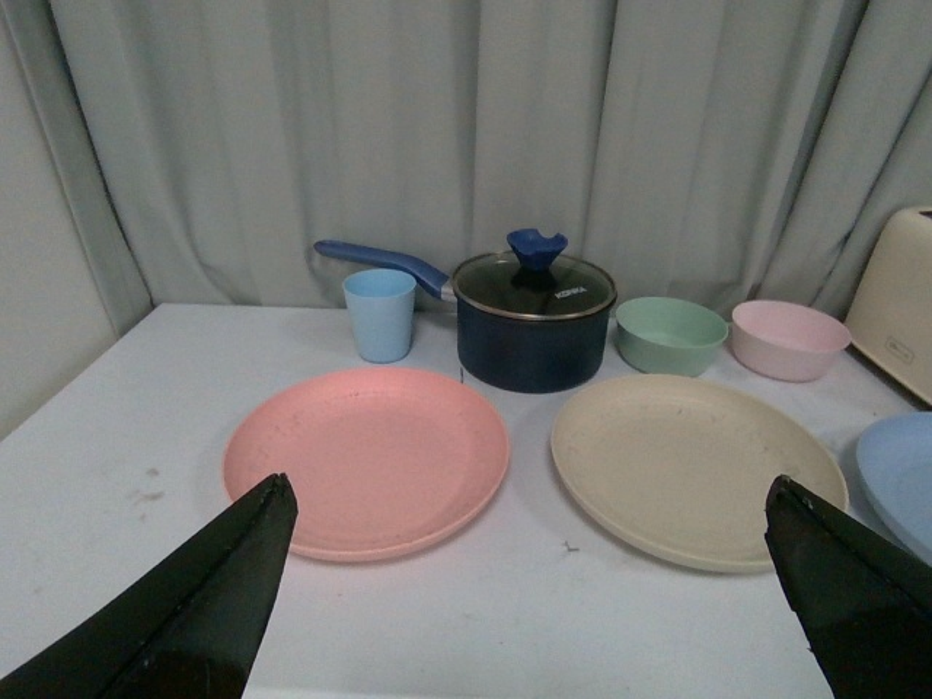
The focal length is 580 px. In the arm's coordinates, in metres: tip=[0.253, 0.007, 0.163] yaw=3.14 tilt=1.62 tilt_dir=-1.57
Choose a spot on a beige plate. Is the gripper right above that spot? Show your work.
Beige plate: at (696, 465)
Where the gripper would land: below the picture
Error right in the picture ≈ 0.195 m
Error up in the picture ≈ 0.307 m
Picture right, in the arm's axes = (cos(yaw), sin(yaw)) = (cos(3.14), sin(3.14)) = (-1.000, 0.002)
Picture up, in the arm's axes = (-sin(yaw), cos(yaw)) = (-0.002, -1.000)
Move = error right × picture right + error up × picture up = 0.195 × (-1.000, 0.002) + 0.307 × (-0.002, -1.000) = (-0.196, -0.307) m
New position = tip + move = (0.253, 0.007) + (-0.196, -0.307) = (0.057, -0.300) m
Distance to move = √((-0.196)² + (-0.307)²) = 0.364 m
Lined up (within 0.02 m)? 0.364 ≥ 0.02, so no
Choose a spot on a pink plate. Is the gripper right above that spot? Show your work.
Pink plate: at (366, 459)
Where the gripper would land: below the picture
Error right in the picture ≈ -0.083 m
Error up in the picture ≈ 0.317 m
Picture right, in the arm's axes = (cos(yaw), sin(yaw)) = (cos(3.14), sin(3.14)) = (-1.000, 0.002)
Picture up, in the arm's axes = (-sin(yaw), cos(yaw)) = (-0.002, -1.000)
Move = error right × picture right + error up × picture up = -0.083 × (-1.000, 0.002) + 0.317 × (-0.002, -1.000) = (0.082, -0.317) m
New position = tip + move = (0.253, 0.007) + (0.082, -0.317) = (0.335, -0.310) m
Distance to move = √(0.082² + (-0.317)²) = 0.327 m
Lined up (within 0.02 m)? 0.327 ≥ 0.02, so no
